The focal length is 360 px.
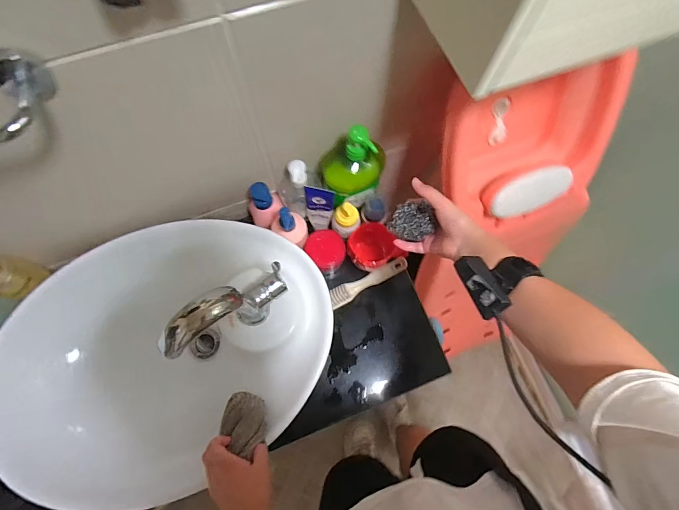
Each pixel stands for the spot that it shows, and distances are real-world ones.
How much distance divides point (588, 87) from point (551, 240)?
304mm

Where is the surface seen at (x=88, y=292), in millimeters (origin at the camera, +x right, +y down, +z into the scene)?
(-451, 67, 647)

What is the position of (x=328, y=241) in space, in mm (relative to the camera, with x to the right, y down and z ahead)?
(-23, -27, 732)

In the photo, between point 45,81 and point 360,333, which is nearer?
point 45,81

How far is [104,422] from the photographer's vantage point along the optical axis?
62.7 centimetres

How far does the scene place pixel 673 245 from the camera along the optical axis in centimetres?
59.0

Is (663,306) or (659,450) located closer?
(659,450)

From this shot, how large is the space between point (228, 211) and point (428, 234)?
435mm

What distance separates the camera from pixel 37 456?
1.857 feet

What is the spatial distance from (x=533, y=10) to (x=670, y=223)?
51.2 cm

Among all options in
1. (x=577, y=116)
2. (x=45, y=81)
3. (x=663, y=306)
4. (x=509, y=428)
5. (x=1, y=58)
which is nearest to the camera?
(x=1, y=58)

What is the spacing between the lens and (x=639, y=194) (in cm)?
62.8

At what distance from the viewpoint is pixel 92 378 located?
63.8 cm

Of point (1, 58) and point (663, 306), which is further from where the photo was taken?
point (663, 306)

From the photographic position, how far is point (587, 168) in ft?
2.338

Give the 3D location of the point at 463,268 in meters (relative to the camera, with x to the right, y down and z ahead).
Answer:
(0.139, 0.015, 0.400)

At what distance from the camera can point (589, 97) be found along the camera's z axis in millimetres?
659

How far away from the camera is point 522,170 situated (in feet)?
2.456

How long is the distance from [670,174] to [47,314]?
3.468ft

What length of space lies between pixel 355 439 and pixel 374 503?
2.653ft

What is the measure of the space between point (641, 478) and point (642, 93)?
0.622 meters

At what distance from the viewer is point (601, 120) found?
665mm

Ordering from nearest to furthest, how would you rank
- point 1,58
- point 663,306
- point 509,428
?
1. point 1,58
2. point 663,306
3. point 509,428
